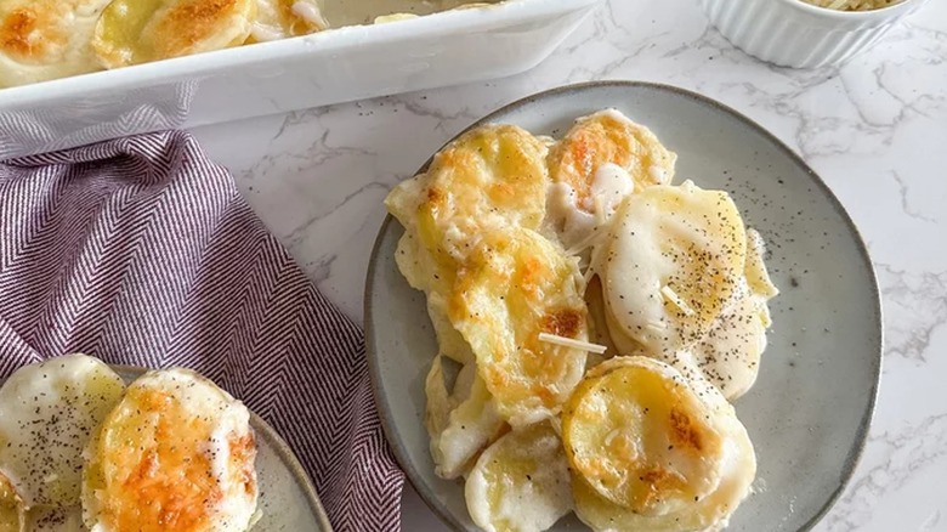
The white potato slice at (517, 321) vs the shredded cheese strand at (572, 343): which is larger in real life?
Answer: The white potato slice
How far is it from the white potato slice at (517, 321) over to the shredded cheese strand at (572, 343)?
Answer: Roughly 2.2 cm
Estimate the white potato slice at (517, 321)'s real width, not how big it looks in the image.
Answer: Roughly 4.9 cm
